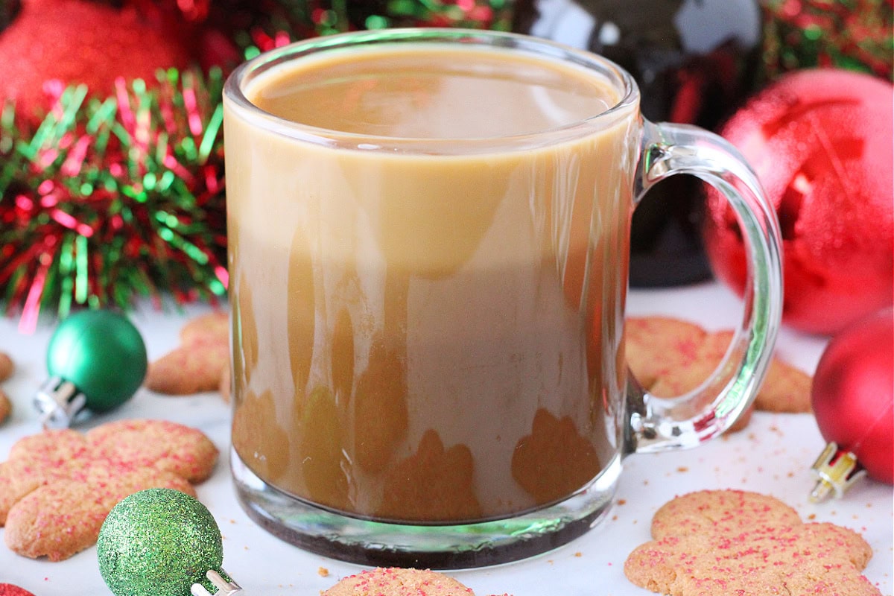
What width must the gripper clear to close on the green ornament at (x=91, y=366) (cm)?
3.2 centimeters
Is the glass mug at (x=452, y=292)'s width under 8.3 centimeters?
No
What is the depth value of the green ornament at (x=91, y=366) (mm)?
392 millimeters
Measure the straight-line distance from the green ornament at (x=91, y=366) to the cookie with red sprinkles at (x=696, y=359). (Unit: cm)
15.1 centimeters
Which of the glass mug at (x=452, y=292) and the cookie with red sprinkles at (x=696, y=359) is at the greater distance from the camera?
The cookie with red sprinkles
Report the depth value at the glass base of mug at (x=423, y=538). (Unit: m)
0.342 meters
